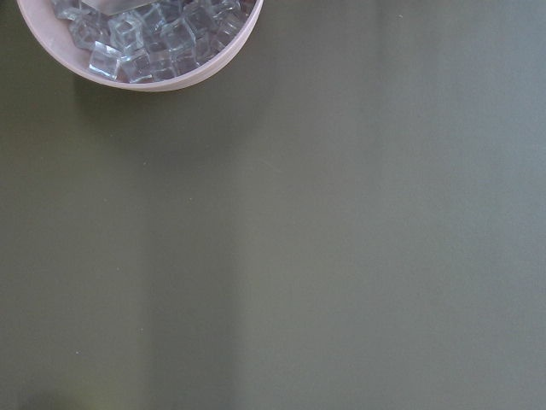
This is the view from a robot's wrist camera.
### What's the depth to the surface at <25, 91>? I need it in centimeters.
39.6 centimeters.

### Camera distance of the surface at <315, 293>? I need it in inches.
15.1 inches.

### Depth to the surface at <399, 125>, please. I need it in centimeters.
37.6 centimeters.

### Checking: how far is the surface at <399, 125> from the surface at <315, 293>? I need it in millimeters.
180 millimeters.

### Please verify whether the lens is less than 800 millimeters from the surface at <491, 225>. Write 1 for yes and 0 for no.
1

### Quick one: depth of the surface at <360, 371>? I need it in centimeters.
38.1 centimeters.

